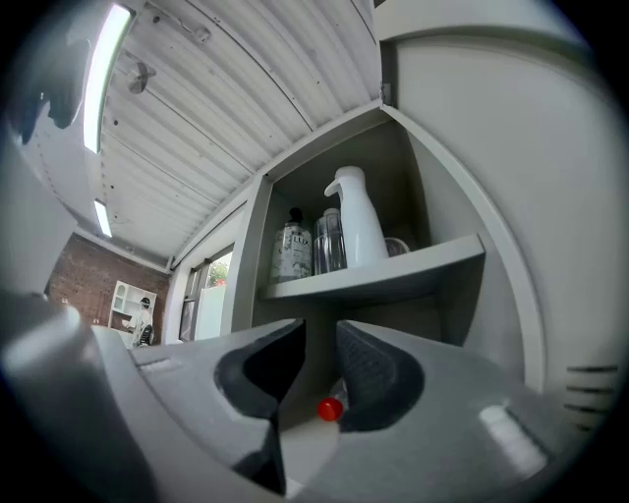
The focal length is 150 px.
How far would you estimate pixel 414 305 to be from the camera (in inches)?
14.80

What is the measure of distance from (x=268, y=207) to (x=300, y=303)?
0.187m

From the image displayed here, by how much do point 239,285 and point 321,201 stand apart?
0.246m

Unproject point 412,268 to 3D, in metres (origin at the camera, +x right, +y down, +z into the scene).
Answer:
(0.091, 0.020, 0.126)

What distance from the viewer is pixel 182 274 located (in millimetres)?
2665

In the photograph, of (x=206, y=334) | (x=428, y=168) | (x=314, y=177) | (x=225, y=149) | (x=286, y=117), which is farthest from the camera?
(x=206, y=334)

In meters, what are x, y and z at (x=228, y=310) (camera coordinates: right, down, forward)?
(-0.109, 0.079, 0.161)

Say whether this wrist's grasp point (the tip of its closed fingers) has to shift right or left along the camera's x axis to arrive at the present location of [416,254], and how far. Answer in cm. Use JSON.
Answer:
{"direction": "right", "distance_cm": 10.4}

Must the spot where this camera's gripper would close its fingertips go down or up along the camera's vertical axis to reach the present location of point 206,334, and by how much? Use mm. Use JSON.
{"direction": "down", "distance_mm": 1164}

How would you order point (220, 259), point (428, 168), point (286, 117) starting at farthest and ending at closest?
point (220, 259) → point (286, 117) → point (428, 168)

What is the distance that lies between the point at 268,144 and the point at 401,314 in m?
1.536

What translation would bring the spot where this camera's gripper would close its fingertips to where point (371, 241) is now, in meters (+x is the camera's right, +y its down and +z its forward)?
(0.075, -0.061, 0.070)

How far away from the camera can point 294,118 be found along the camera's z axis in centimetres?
97.5

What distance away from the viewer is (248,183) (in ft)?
4.482

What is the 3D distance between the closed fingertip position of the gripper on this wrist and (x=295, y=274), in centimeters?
12.0

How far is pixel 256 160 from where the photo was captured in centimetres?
127.7

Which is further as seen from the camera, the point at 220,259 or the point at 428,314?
the point at 220,259

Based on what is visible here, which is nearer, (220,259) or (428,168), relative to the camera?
(428,168)

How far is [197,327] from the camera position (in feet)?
6.041

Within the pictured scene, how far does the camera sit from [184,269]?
273.4cm

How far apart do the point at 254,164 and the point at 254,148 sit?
17.1cm

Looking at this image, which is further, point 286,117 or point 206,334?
point 206,334

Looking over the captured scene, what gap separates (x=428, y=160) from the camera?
152 mm

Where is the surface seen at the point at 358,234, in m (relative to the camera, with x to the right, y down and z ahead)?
(0.054, -0.018, 0.185)

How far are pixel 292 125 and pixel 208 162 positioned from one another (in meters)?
0.933

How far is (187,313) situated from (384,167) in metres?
3.788

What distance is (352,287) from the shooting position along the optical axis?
15.8 centimetres
